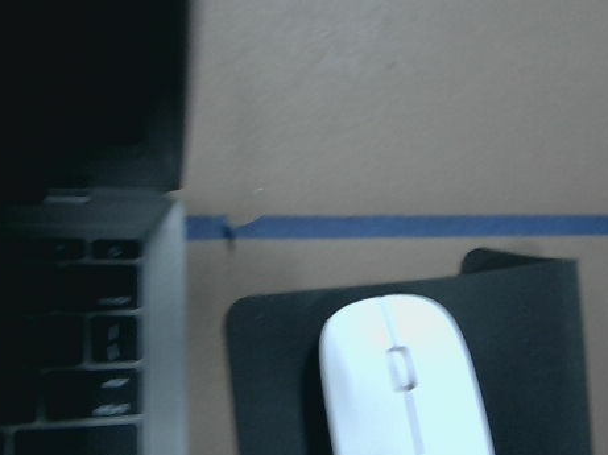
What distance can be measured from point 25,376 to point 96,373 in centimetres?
2.5

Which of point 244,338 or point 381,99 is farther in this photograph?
point 381,99

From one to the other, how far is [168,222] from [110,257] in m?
0.026

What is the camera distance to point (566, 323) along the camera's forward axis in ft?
0.890

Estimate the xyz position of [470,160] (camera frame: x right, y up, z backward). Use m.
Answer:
(0.076, 0.031, -0.277)

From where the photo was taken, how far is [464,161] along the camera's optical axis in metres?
0.276

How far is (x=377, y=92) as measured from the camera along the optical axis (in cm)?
27.3

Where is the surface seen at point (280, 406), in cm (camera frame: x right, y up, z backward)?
(-0.9, -7.1, -24.3)

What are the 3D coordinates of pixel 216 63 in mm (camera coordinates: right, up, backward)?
(-37, 70, -262)

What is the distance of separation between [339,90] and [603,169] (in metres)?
0.132

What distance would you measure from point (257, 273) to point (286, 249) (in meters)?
0.015

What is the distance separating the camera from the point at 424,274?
265 millimetres

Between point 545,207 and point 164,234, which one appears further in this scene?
point 545,207

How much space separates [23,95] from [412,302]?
16.2 centimetres

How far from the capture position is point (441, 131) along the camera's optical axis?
0.276 metres

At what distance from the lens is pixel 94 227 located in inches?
9.41

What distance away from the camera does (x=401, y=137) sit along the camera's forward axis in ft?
0.891

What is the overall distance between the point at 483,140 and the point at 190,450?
183mm

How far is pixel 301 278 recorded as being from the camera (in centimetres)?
25.5

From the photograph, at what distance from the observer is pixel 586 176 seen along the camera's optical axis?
0.286 meters

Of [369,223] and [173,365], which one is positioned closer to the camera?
[173,365]
